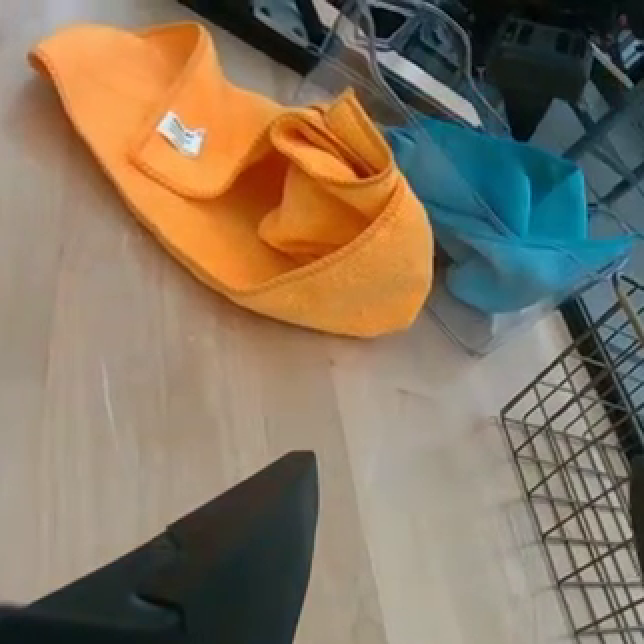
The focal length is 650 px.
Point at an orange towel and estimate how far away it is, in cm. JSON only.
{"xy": [263, 187], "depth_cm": 35.4}
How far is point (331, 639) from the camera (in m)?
0.259
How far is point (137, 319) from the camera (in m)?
0.283
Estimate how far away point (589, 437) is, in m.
0.512
